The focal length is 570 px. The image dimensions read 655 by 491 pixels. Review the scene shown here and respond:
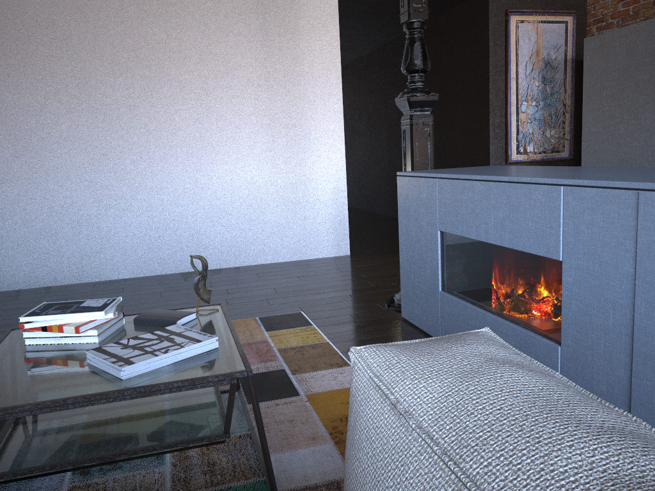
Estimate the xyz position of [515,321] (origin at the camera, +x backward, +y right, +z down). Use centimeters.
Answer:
(-219, 73, 28)

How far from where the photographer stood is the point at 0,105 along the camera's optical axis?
4.41 metres

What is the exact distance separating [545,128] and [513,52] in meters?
0.83

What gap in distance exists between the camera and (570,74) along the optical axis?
5697 millimetres

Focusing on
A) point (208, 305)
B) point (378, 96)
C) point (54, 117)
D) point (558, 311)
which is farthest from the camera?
point (378, 96)

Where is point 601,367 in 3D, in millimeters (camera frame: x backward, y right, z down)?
(-1746, 844, 364)

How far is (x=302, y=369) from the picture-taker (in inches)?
100

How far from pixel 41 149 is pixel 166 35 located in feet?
4.47

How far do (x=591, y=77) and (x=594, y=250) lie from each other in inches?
144

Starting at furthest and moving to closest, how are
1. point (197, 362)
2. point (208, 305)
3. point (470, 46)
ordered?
point (470, 46), point (208, 305), point (197, 362)

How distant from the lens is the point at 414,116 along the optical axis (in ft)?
10.8

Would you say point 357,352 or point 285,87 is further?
point 285,87

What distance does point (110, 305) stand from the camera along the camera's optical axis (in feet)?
6.20

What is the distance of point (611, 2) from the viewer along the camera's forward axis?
5.40 metres

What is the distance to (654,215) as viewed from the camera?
1497 mm

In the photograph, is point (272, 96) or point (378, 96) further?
point (378, 96)

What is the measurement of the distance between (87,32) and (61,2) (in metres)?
0.28

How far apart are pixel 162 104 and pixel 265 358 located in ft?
9.41

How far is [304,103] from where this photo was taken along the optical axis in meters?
5.06

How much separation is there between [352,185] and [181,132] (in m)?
5.36

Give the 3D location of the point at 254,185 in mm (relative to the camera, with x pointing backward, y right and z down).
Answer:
(-5040, -645, -570)

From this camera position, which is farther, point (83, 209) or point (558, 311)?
point (83, 209)

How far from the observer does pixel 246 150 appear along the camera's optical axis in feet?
16.3
